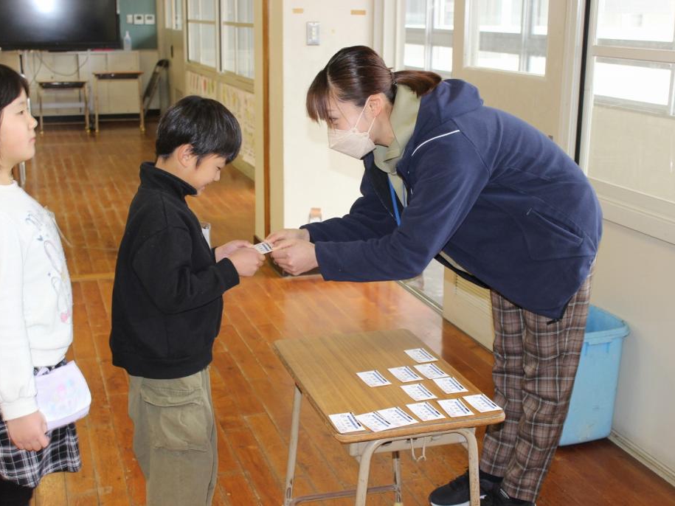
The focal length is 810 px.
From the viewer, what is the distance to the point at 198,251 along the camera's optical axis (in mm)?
1784

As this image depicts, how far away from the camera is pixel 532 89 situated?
307 centimetres

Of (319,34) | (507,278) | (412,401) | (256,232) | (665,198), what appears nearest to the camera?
(412,401)

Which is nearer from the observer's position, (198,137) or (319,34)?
(198,137)

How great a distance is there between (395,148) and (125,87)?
959 cm

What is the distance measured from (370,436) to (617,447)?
1.57 m

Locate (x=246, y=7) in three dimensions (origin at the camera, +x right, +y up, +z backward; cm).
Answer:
(-77, 207, -683)

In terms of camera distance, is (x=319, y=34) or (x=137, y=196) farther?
(x=319, y=34)

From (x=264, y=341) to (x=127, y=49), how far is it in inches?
330

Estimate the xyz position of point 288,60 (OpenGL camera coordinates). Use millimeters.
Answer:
(-269, 1049, -4423)

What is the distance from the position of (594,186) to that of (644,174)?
0.23m

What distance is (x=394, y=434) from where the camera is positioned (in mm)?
1565

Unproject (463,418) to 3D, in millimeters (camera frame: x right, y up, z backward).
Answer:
(251, -329, -1616)

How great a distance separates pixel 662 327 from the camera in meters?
2.58

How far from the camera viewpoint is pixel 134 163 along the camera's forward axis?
8157mm

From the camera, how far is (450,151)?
1.78 metres

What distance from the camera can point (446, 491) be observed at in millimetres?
2393

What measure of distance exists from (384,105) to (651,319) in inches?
50.5

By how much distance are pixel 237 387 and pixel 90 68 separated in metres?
8.55

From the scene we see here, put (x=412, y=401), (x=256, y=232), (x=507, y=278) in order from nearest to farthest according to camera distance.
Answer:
(x=412, y=401) < (x=507, y=278) < (x=256, y=232)

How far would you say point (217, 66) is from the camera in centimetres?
803

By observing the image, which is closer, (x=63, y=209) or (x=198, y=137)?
(x=198, y=137)

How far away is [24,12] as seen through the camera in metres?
10.1
